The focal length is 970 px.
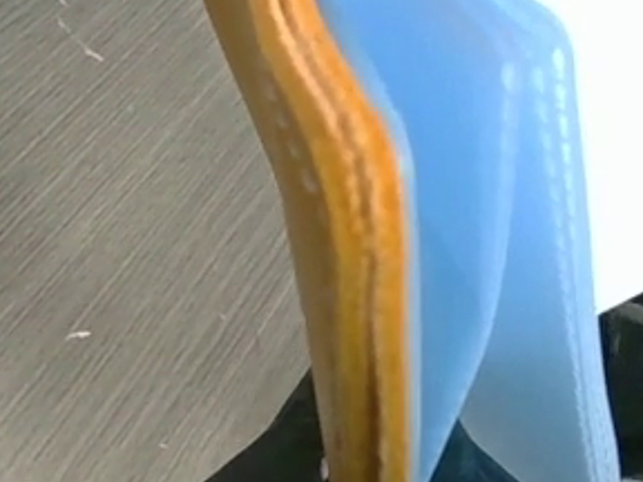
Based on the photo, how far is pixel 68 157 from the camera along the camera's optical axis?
31.6cm

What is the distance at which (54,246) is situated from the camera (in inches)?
12.13

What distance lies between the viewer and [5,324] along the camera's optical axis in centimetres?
28.8

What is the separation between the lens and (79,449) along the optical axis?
0.998ft

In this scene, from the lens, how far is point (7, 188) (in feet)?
0.972

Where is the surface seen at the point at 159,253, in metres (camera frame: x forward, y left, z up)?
(0.345, 0.056, -0.004)

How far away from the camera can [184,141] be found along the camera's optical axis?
36.5 cm

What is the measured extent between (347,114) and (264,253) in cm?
32.6

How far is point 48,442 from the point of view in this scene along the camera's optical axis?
0.294 m

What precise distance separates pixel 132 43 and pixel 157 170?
0.150 feet

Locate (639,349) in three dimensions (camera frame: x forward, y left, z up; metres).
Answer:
(0.452, -0.152, -0.052)

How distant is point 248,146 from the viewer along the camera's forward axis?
397 mm

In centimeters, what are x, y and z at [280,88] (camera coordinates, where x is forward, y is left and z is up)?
(7.3, 0.3, 1.1)

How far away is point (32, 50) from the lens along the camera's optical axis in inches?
12.26
